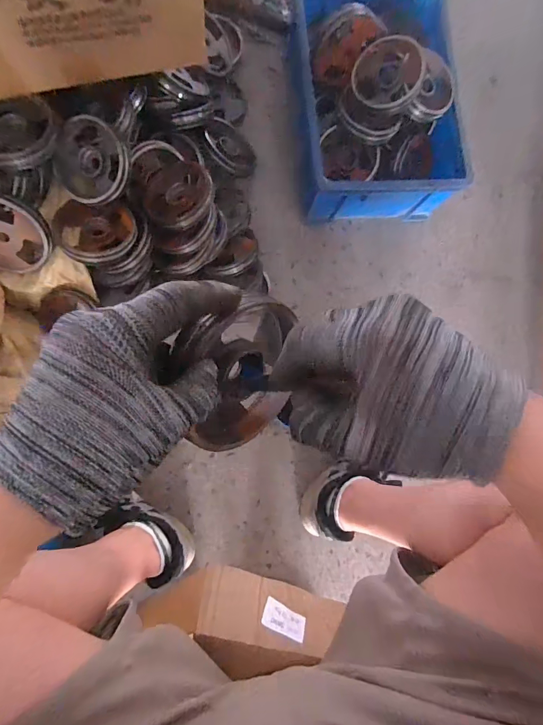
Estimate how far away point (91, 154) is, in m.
0.54
